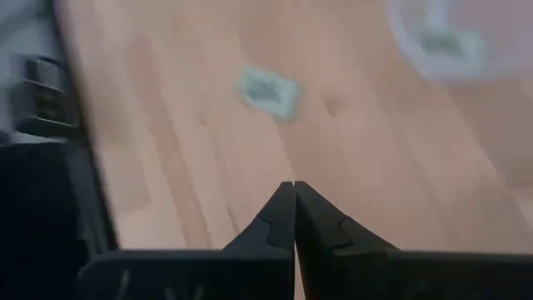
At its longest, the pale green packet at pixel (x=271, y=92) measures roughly 6.1 cm.
